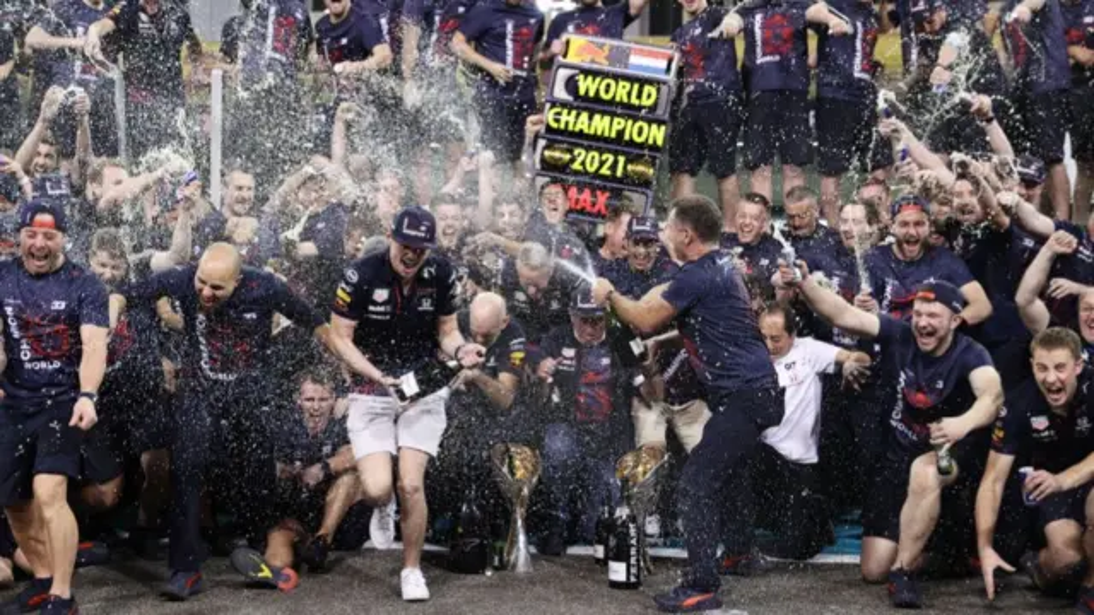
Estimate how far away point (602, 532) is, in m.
8.73
